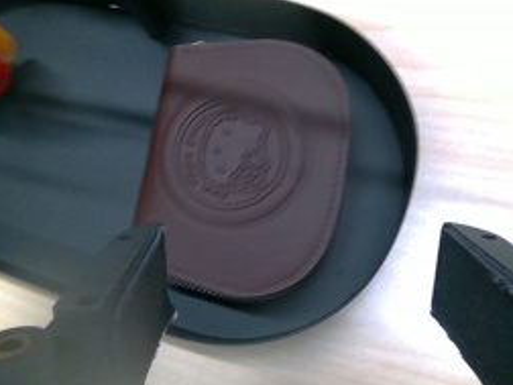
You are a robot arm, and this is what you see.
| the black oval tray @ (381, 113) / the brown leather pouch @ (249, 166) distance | 6.6 centimeters. |
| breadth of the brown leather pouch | 9.0 centimeters. |
